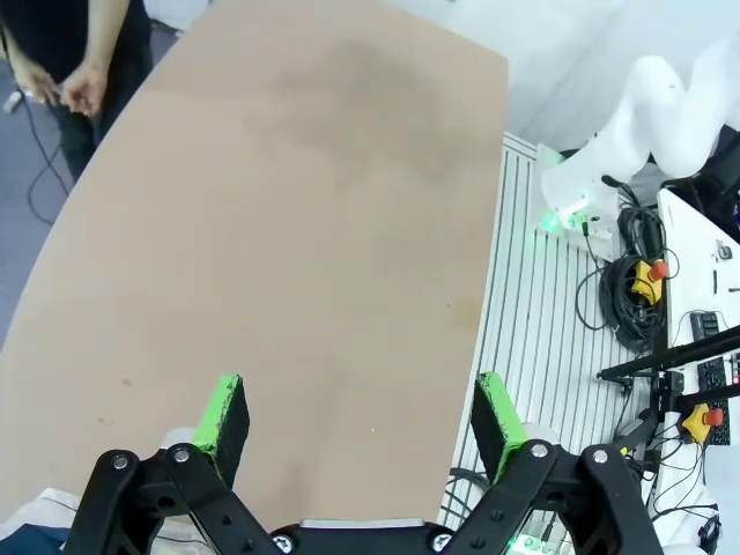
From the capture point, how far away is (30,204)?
1.20 metres

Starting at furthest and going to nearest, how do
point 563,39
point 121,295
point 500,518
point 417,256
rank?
point 563,39 → point 417,256 → point 121,295 → point 500,518

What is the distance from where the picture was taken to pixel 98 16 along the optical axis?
1.756 ft

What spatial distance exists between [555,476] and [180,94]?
0.70 m

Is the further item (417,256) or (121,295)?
(417,256)

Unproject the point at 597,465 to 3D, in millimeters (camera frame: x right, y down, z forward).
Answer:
(55, 42, 90)

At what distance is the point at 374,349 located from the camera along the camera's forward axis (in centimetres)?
52.5

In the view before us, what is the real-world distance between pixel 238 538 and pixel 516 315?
0.73 metres

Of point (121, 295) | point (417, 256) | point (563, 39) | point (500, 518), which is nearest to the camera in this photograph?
point (500, 518)

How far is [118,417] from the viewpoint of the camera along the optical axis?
405 mm

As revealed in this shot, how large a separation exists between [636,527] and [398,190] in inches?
23.17

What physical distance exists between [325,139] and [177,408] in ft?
1.44

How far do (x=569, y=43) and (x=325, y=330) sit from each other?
4.226 ft

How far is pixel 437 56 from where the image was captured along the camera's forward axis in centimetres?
77.3

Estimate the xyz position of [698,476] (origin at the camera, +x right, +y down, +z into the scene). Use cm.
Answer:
(61.5, 34.5, 57.7)

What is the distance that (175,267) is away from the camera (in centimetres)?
48.2

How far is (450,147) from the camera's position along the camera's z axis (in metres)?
0.68

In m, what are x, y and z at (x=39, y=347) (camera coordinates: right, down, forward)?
(-0.419, 0.062, 0.394)

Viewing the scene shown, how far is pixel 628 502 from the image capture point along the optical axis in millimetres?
76

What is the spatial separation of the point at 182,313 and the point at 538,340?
1.987 ft

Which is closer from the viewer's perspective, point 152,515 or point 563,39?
point 152,515

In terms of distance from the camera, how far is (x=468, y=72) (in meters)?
0.78
